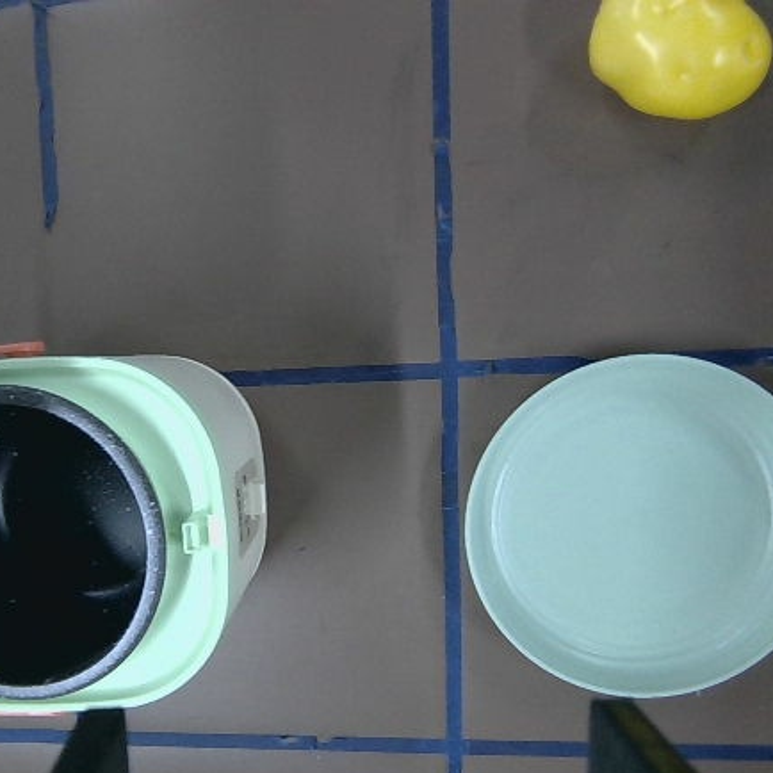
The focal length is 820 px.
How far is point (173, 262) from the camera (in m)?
0.514
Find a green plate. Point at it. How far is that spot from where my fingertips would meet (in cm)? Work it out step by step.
Where the fingertips would meet: pixel (354, 732), depth ~ 16.0 cm
Green plate: pixel (650, 499), depth ~ 48.3 cm
Ahead = object depth - fingertip depth = 48.3 - 16.0 = 32.3 cm
Right of the fingertips ~ 19.6 cm
Down from the fingertips ~ -1.5 cm
Total distance = sqrt(ahead**2 + right**2 + down**2) = sqrt(32.3**2 + 19.6**2 + (-1.5)**2) = 37.8 cm
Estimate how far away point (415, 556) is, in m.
0.514
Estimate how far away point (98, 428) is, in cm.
34.6
